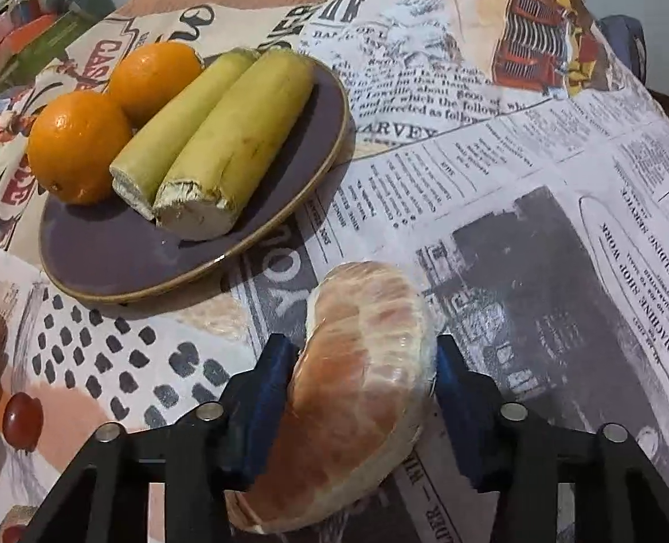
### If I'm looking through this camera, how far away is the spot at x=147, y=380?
About 0.121 m.

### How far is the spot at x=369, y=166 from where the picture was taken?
I'd estimate 0.160 m.

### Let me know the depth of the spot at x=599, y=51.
I'd estimate 0.210 m.

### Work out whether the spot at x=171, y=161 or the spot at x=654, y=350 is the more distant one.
The spot at x=171, y=161 is further.

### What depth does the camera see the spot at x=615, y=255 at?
Close to 0.123 m.

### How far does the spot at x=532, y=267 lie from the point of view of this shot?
The spot at x=532, y=267 sits about 0.127 m away.

